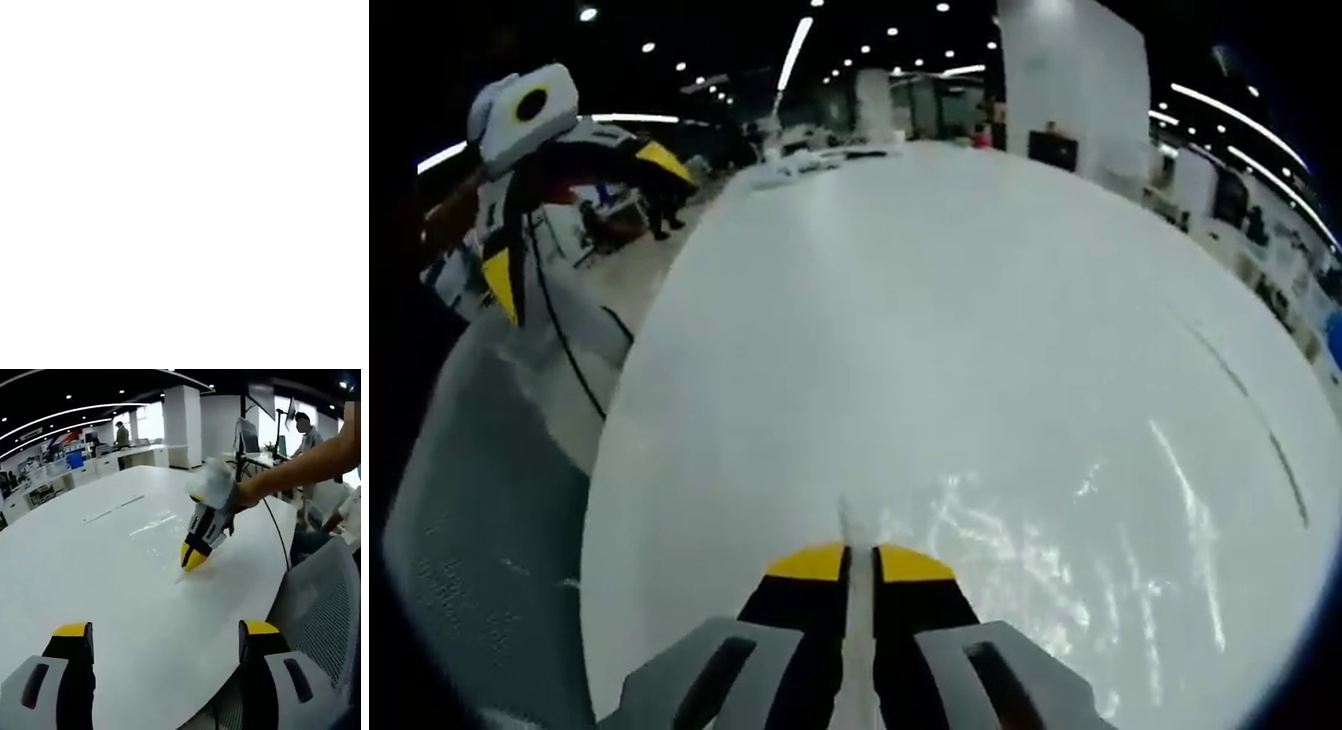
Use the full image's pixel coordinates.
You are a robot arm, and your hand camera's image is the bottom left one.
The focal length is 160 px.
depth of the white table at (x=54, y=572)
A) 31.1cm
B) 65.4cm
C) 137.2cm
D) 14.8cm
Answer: A
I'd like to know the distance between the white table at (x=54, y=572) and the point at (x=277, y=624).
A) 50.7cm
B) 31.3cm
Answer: A
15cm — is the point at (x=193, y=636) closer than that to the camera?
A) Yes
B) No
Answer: B
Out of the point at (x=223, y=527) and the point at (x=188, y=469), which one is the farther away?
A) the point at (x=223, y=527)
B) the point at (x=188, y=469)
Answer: B
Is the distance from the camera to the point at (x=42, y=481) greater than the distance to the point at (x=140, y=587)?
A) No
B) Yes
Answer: B
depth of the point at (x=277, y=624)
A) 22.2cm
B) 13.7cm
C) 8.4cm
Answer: A
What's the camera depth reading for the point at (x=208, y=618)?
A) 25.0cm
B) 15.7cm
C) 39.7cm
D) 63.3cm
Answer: A
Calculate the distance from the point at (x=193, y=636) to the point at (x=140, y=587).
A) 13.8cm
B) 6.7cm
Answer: A
